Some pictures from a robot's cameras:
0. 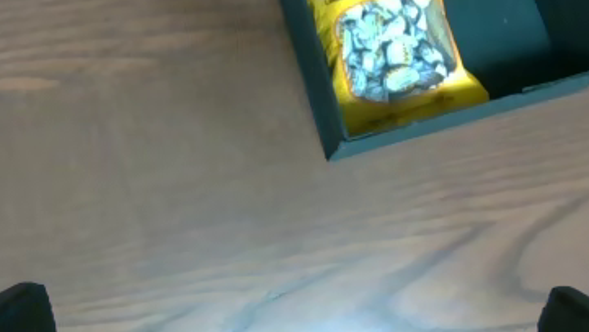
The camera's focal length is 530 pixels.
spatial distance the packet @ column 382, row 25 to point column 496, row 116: 11.4 cm
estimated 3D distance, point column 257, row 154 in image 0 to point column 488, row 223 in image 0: 17.8 cm
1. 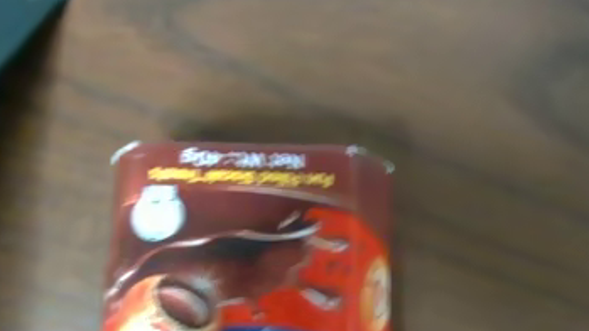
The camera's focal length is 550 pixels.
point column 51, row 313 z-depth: 17.6 cm
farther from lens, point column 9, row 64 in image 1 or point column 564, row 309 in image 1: point column 9, row 64 in image 1
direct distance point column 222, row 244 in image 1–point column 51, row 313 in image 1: 7.7 cm
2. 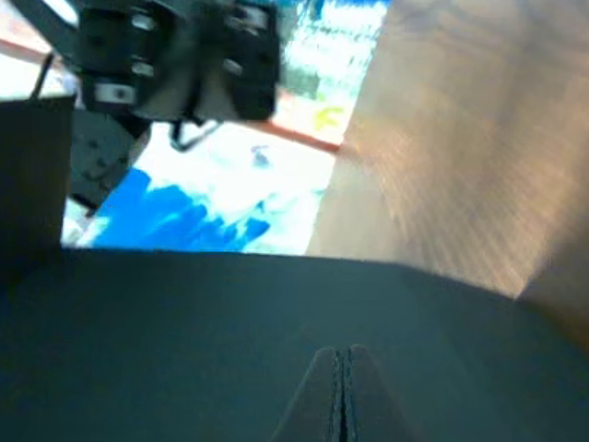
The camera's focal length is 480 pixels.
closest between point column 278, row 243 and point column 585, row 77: point column 585, row 77
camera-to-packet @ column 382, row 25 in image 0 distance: 37.3 cm
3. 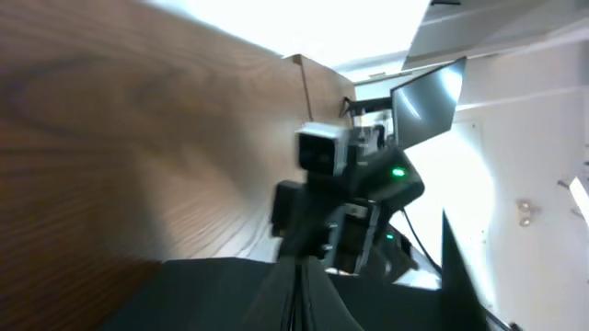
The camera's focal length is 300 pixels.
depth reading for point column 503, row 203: 305.2 cm
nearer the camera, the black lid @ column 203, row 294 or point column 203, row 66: the black lid @ column 203, row 294
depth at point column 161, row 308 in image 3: 24.2 cm
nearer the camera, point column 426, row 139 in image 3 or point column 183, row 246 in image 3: point column 183, row 246 in image 3
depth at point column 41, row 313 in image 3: 20.1 cm
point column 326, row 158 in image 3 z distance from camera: 27.1 cm
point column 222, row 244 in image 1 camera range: 13.5 cm
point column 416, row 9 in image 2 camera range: 66.2 cm
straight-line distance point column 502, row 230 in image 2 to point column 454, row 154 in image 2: 12.3 cm
